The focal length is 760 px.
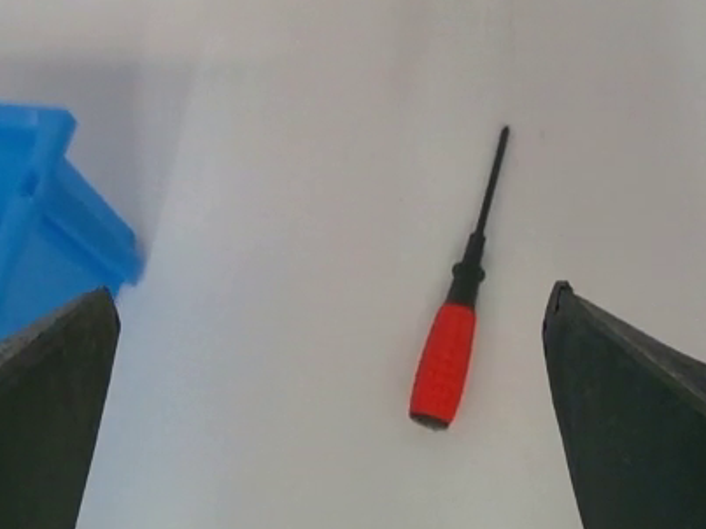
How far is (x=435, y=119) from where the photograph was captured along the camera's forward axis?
0.417 meters

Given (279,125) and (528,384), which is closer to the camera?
(528,384)

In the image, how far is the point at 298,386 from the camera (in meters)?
0.373

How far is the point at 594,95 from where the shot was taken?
1.336 feet

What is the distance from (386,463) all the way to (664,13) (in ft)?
0.951

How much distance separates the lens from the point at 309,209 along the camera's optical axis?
40.8 centimetres

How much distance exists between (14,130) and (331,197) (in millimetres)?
163

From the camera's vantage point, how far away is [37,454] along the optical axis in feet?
0.359

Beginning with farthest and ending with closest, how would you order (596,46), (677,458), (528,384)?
(596,46) → (528,384) → (677,458)

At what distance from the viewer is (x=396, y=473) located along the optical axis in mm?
352

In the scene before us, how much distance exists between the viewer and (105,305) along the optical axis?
0.143 metres

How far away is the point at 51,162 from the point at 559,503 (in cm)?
26.3

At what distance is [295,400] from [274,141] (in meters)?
0.148

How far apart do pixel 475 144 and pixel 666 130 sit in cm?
9.9

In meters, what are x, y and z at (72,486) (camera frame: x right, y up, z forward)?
(-0.047, -0.037, 0.126)

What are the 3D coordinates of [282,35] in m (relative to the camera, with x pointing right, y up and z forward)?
(-0.043, 0.140, 0.453)

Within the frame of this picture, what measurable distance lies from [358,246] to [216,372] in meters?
0.097

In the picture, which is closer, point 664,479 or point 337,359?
point 664,479

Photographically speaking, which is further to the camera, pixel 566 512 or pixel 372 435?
pixel 372 435

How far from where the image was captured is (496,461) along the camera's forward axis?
0.348 m

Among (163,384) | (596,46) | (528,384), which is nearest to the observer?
(528,384)

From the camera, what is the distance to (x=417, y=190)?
40.2 cm

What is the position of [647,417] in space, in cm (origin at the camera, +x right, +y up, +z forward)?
(3.9, -2.0, 10.2)
